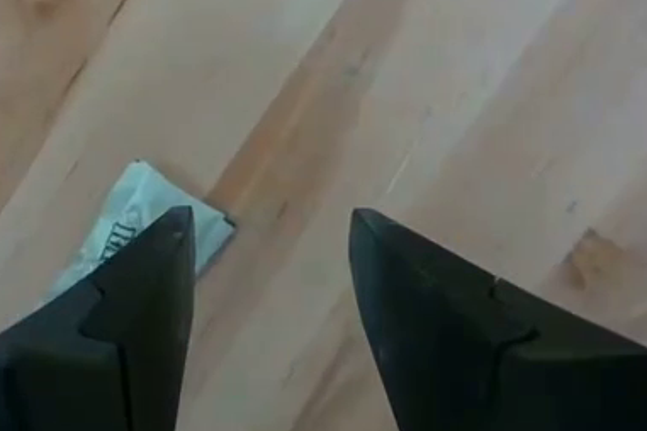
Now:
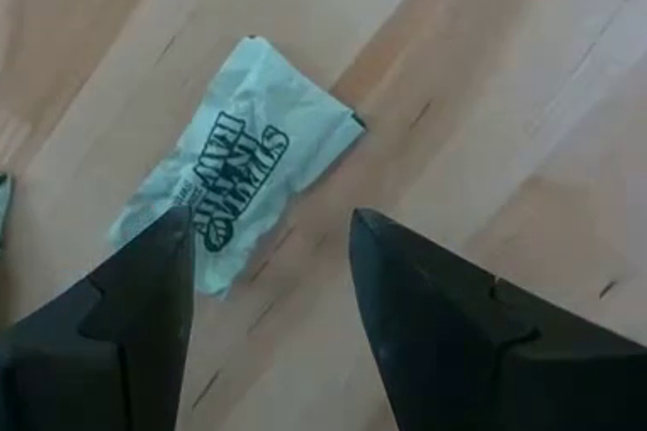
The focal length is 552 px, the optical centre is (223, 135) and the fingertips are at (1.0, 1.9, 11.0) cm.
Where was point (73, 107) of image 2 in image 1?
out of view
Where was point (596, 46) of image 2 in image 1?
[410, 154]
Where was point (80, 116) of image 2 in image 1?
[2, 230]
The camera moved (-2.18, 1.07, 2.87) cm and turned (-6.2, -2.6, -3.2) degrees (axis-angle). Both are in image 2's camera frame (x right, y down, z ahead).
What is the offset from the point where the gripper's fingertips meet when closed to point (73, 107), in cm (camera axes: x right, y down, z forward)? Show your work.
In image 1: out of view, so can't triangulate
Depth by eye ≈ 12.4 cm
Right of the camera = (x - centre x) * depth / focal length = (73 - 223) * 12.4 / 552 = -3.4 cm
Down from the camera = (y - centre y) * depth / focal length = (107 - 135) * 12.4 / 552 = -0.6 cm
From the fingertips = (right, down, depth) - fingertips = (-3.4, -0.6, 12.4) - (1.0, 1.9, 11.0) = (-4.4, -2.5, 1.4) cm
Between the fingers? no
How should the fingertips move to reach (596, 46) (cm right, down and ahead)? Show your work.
In image 1: (410, 154)
Lens distortion: small
Without the rotation = (410, 154) rotated by (6.2, 2.6, 3.2) degrees = (439, 105)
Shift in x = 439 - 596 = -157 px
Pixels from centre = 439 - 223 = 216 px
Depth = (focal length * move right - pixels from centre * move ahead) / shift = (552 * (-2.18) - 216 * 2.87) / (-157) = (-1203.36 - 619.92) / (-157) = -1823.28 / (-157) = 11.6 cm
Right of the camera = (x - centre x) * depth / focal length = (596 - 223) * 11.6 / 552 = 7.8 cm
Down from the camera = (y - centre y) * depth / focal length = (46 - 135) * 11.6 / 552 = -1.9 cm
From the fingertips = (right, down, depth) - fingertips = (7.8, -1.9, 11.6) - (1.0, 1.9, 11.0) = (6.8, -3.8, 0.6) cm
Between the fingers? no
